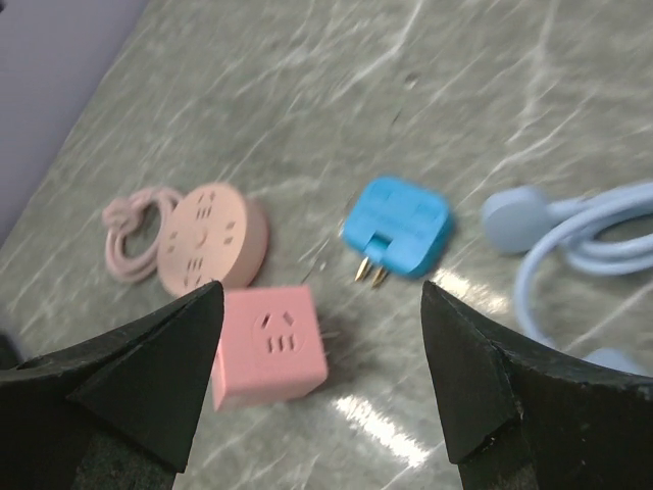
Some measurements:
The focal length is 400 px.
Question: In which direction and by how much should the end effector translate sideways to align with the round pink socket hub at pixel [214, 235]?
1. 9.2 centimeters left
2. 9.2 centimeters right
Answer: 1. 9.2 centimeters left

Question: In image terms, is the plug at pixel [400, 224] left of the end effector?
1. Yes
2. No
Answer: 2. No

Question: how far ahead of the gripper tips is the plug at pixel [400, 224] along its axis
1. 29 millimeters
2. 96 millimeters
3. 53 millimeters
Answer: 2. 96 millimeters

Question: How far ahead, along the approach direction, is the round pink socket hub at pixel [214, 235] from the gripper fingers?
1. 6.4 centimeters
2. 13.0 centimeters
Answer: 2. 13.0 centimeters

